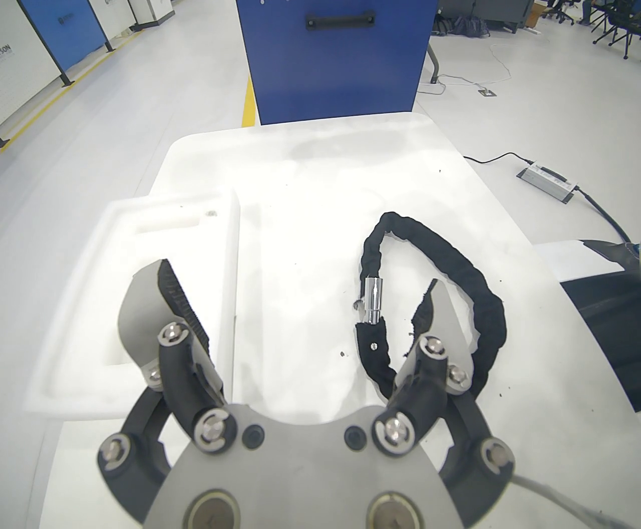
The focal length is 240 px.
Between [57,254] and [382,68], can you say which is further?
[57,254]

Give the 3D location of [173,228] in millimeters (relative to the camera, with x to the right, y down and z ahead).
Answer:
(-189, -57, 336)

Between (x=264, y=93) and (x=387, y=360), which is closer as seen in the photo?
(x=387, y=360)

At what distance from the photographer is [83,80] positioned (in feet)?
9.35

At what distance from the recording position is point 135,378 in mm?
216

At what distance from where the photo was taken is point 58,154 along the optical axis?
1.78 m

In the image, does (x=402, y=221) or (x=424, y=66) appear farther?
(x=424, y=66)

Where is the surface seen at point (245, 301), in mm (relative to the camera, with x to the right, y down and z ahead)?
(-76, 41, 296)

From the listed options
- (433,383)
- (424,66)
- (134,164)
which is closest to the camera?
(433,383)

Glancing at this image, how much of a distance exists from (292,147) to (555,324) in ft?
1.66

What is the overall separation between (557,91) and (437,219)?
309.1cm

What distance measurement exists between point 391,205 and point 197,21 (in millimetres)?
6193

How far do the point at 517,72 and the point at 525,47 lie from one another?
112.1 centimetres

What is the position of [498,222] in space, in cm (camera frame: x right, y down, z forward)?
(28.7, -6.9, 34.8)

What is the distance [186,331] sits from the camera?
8.6 centimetres

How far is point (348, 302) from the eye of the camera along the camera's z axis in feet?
0.94

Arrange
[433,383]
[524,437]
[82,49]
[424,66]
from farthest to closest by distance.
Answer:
[82,49] > [424,66] > [524,437] > [433,383]

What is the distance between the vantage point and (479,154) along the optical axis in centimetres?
147.7

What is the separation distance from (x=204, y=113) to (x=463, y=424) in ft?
8.06

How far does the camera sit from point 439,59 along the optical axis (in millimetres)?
2415

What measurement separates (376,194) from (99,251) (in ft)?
1.37

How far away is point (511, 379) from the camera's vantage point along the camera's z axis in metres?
0.23

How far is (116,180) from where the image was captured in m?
1.50
